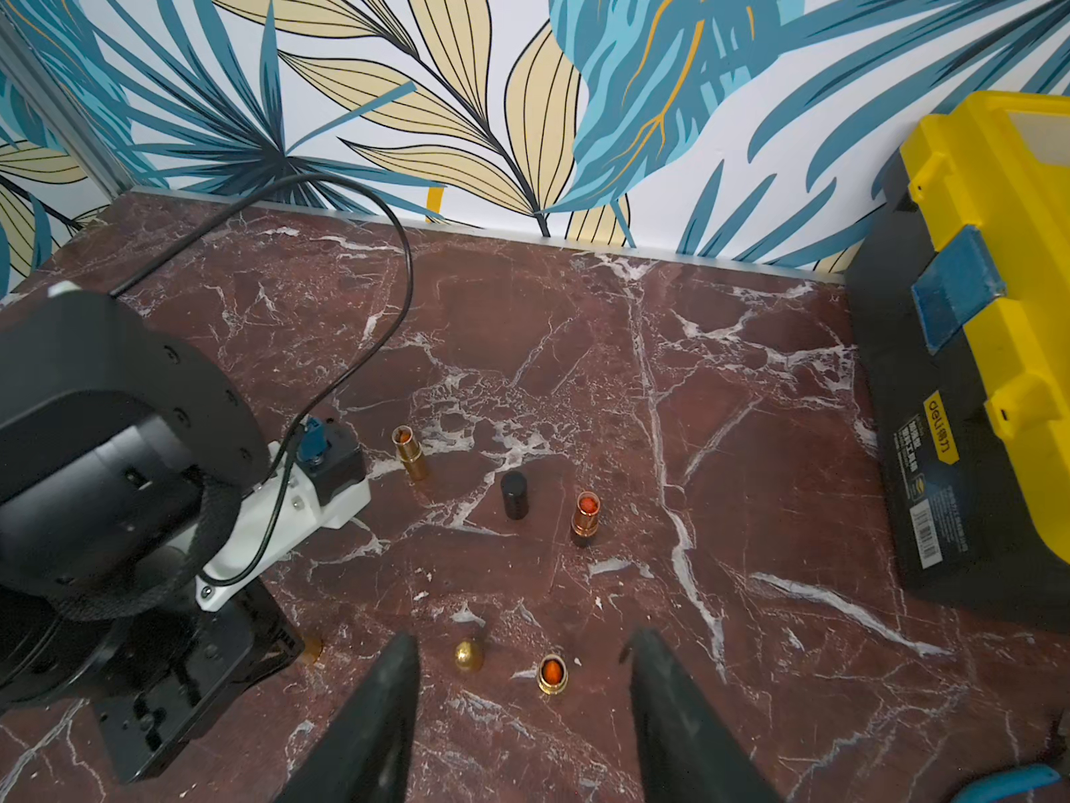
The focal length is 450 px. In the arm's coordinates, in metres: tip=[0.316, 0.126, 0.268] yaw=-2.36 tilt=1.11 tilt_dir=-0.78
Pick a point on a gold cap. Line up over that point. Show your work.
Gold cap: at (467, 653)
Spot straight below the gripper: (533, 729)
Error right in the picture ≈ -0.042 m
Error up in the picture ≈ 0.036 m
Picture right, in the arm's axes = (cos(yaw), sin(yaw)) = (cos(-2.36), sin(-2.36)) = (-0.710, -0.704)
Picture up, in the arm's axes = (-sin(yaw), cos(yaw)) = (0.704, -0.710)
Move = error right × picture right + error up × picture up = -0.042 × (-0.710, -0.704) + 0.036 × (0.704, -0.710) = (0.055, 0.004) m
Target = tip + move = (0.316, 0.126) + (0.055, 0.004) = (0.371, 0.130) m
Distance to move = √(0.055² + 0.004²) = 0.055 m
Already lined up (within 0.02 m)? 0.055 ≥ 0.02, so no
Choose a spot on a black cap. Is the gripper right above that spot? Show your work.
Black cap: at (516, 496)
Spot straight below the gripper: (533, 729)
Error right in the picture ≈ -0.011 m
Error up in the picture ≈ 0.132 m
Picture right, in the arm's axes = (cos(yaw), sin(yaw)) = (cos(-2.36), sin(-2.36)) = (-0.710, -0.704)
Picture up, in the arm's axes = (-sin(yaw), cos(yaw)) = (0.704, -0.710)
Move = error right × picture right + error up × picture up = -0.011 × (-0.710, -0.704) + 0.132 × (0.704, -0.710) = (0.101, -0.086) m
Target = tip + move = (0.316, 0.126) + (0.101, -0.086) = (0.417, 0.040) m
Distance to move = √(0.101² + (-0.086)²) = 0.133 m
Lined up (within 0.02 m)? 0.133 ≥ 0.02, so no
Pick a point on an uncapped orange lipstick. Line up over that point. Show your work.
Uncapped orange lipstick: at (553, 674)
Spot straight below the gripper: (533, 729)
Error right in the picture ≈ 0.013 m
Error up in the picture ≈ 0.023 m
Picture right, in the arm's axes = (cos(yaw), sin(yaw)) = (cos(-2.36), sin(-2.36)) = (-0.710, -0.704)
Picture up, in the arm's axes = (-sin(yaw), cos(yaw)) = (0.704, -0.710)
Move = error right × picture right + error up × picture up = 0.013 × (-0.710, -0.704) + 0.023 × (0.704, -0.710) = (0.007, -0.025) m
Target = tip + move = (0.316, 0.126) + (0.007, -0.025) = (0.323, 0.101) m
Distance to move = √(0.007² + (-0.025)²) = 0.026 m
Already lined up (within 0.02 m)? 0.026 ≥ 0.02, so no
